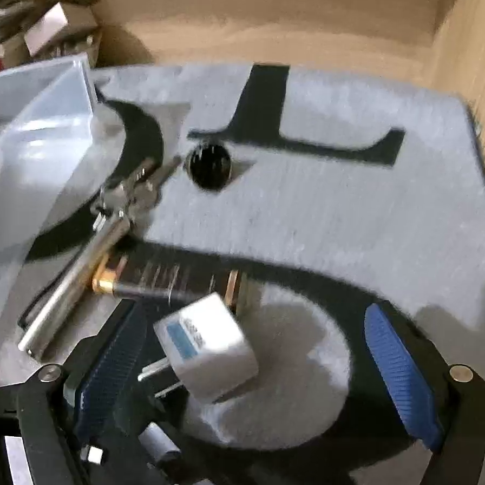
Prompt: If a cloth were dragged sideways across the view toward the right, which would be the final one it met, the metal tube or the white plug adapter?
Response: The white plug adapter.

Prompt: Moving sideways, through which edge could the metal tube leave the frame only after the longer trip: right or left?
Response: Right.

Prompt: If the black round cap at (x=210, y=165) were perfectly sharp in this shot, would any blur on the white plug adapter come from it being in front of the focus or behind the focus?
Response: In front of the focus.

Prompt: Which statement about distance from the camera is true: the black round cap at (x=210, y=165) is nearer or the white plug adapter is nearer?
Response: The white plug adapter is nearer.

